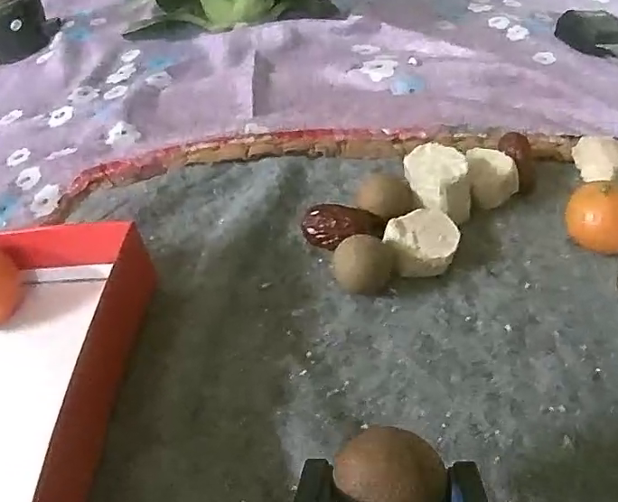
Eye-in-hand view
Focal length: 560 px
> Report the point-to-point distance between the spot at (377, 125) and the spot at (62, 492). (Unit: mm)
approximately 221mm
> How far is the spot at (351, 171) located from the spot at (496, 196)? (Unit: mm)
approximately 67mm
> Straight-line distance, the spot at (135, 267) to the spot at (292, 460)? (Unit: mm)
approximately 89mm
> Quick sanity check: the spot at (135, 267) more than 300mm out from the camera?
nope
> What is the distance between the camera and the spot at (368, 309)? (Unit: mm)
approximately 200mm
